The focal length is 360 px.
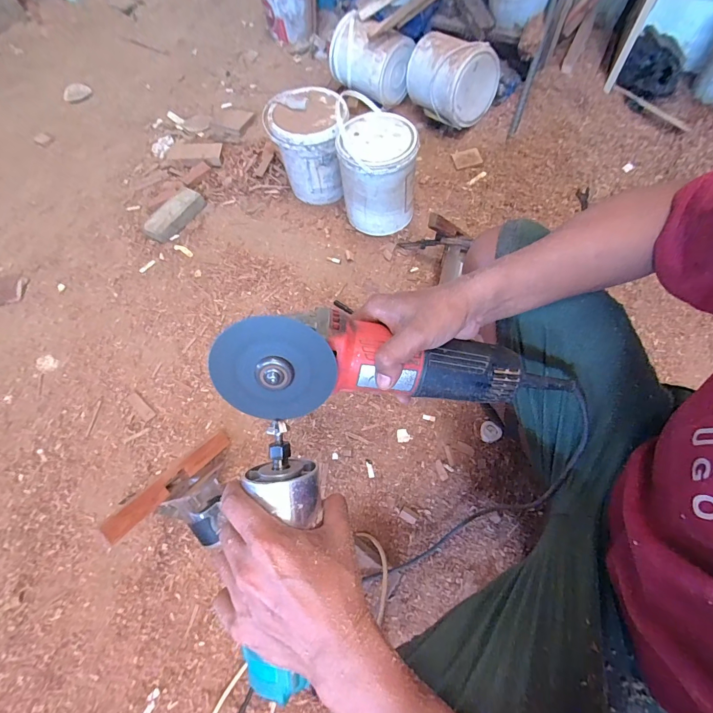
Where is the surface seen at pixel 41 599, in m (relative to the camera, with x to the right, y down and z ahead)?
(-0.534, 0.417, 0.650)

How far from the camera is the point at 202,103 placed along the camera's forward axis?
4.490ft

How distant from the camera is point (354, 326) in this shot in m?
0.311

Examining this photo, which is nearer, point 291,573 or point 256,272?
point 291,573

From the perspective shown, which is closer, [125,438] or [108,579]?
[108,579]

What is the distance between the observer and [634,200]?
0.330m

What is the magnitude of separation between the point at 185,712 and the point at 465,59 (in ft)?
5.006

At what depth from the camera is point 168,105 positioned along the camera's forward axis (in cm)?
139.1

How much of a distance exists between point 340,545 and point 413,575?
1.343 ft

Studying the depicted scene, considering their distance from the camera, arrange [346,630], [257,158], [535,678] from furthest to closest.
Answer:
[257,158], [535,678], [346,630]

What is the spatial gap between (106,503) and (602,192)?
1417mm

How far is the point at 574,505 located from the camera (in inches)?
15.01

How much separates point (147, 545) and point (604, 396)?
76.7 centimetres

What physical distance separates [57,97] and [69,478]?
1547mm

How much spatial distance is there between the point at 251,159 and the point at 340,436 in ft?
2.908

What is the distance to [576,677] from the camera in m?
0.284

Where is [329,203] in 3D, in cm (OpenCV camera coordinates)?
(-7.1, -43.3, 105.6)

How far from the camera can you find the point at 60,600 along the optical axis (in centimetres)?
64.6

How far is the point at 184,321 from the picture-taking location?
0.895 metres

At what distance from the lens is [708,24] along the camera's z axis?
1.168m

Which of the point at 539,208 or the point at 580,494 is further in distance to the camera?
the point at 539,208

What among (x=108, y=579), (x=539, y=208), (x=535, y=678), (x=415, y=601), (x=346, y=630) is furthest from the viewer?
(x=539, y=208)

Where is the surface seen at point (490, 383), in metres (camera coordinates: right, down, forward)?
(0.121, 0.024, 0.320)
